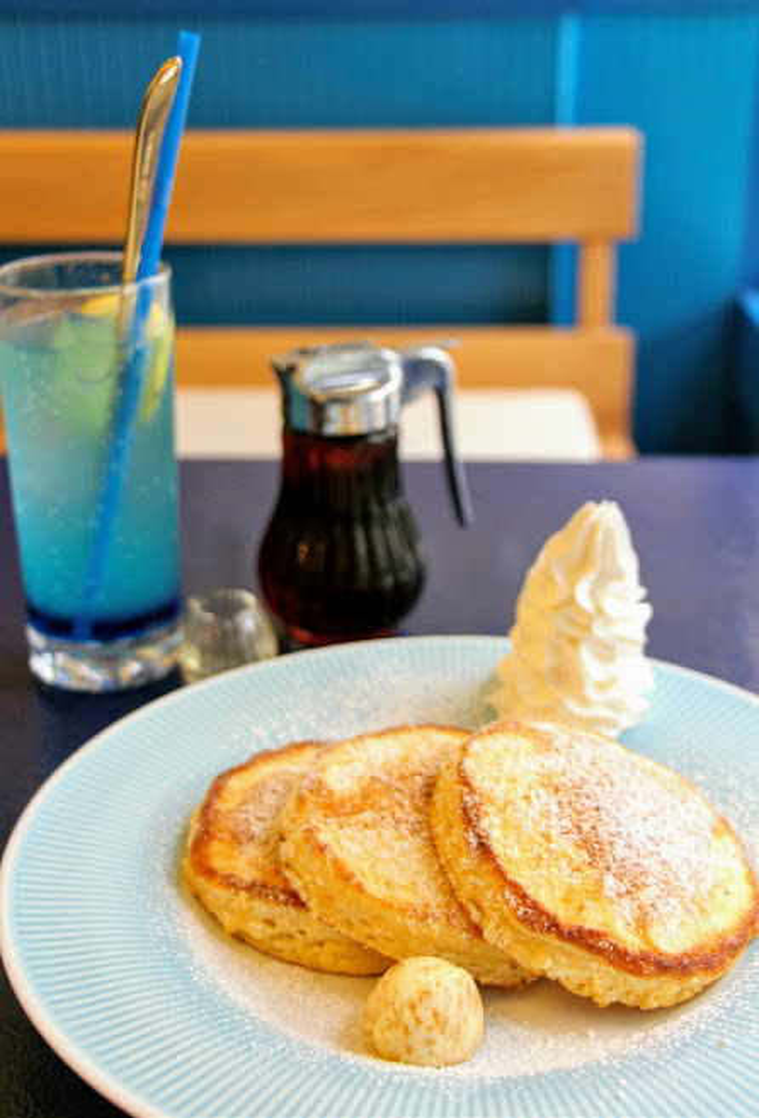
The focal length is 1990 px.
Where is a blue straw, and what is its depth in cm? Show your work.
Position in the image: (140, 332)
Edges: (84, 638), (191, 31)
Size in pixels = √((191 − 84)² + (638 − 31)²) = 616 px
Actual size ≈ 21.2 cm
Distance = focal length × actual size ÷ size in pixels = 1990 × 21.2 ÷ 616 = 68.5 cm
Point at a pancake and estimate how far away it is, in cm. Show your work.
Position in the image: (382, 851)
Edges: (330, 746), (480, 981)
Size in pixels = √((480 − 330)² + (981 − 746)²) = 279 px
Actual size ≈ 8.1 cm
Distance = focal length × actual size ÷ size in pixels = 1990 × 8.1 ÷ 279 = 57.8 cm
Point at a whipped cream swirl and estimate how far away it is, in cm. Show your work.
Position in the image: (581, 630)
Edges: (565, 720), (603, 501)
Size in pixels = √((603 − 565)² + (720 − 501)²) = 222 px
Actual size ≈ 7.8 cm
Distance = focal length × actual size ÷ size in pixels = 1990 × 7.8 ÷ 222 = 69.9 cm
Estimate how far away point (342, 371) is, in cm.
71.0
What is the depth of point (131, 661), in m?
0.720
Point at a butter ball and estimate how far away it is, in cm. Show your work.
Position in the image: (426, 1013)
Edges: (366, 1011), (484, 1016)
Size in pixels = √((484 − 366)² + (1016 − 1011)²) = 118 px
Actual size ≈ 3.2 cm
Distance = focal length × actual size ÷ size in pixels = 1990 × 3.2 ÷ 118 = 54.0 cm
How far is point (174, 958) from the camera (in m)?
0.566
